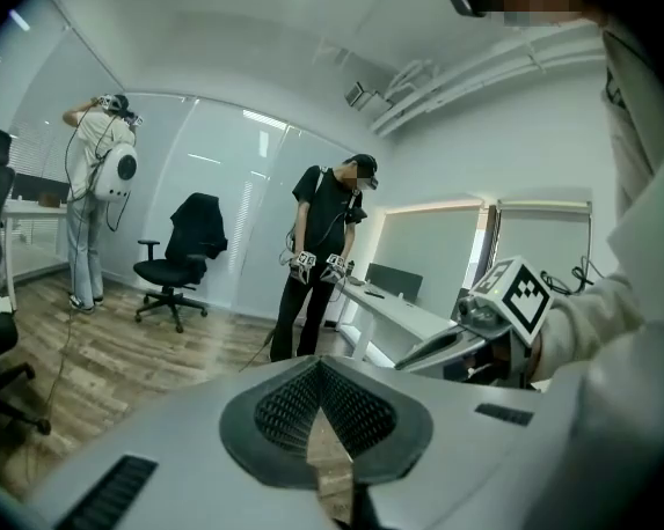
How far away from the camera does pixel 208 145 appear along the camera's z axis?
1387mm

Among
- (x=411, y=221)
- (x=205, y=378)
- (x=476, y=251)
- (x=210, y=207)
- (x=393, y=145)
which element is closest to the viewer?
(x=205, y=378)

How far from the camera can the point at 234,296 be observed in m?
1.751

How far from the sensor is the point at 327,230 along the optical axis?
1137 millimetres

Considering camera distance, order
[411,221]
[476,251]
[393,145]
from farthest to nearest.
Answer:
[393,145], [411,221], [476,251]

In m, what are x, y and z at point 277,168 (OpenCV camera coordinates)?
(-0.578, -1.065, 1.728)

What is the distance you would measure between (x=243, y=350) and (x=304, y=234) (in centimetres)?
104.1

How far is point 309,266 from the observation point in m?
1.021

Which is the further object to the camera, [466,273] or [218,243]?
[218,243]

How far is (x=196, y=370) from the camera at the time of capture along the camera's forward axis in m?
0.802

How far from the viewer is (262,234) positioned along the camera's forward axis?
5.823 feet

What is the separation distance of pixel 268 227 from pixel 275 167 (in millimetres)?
672

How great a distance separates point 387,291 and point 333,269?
784 millimetres

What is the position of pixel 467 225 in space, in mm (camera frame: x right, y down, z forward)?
(1123, -339, 1256)

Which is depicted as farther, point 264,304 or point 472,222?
point 264,304

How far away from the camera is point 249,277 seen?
1.785 meters

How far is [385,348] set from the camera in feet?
5.646

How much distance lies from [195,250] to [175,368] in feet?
3.327

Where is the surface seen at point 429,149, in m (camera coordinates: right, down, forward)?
(1.083, -1.272, 1.630)

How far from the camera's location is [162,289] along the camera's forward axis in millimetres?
1087

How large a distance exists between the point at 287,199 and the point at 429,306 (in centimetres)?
175.6

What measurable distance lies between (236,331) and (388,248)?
6.250 ft

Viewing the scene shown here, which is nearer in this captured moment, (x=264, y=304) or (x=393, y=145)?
(x=264, y=304)
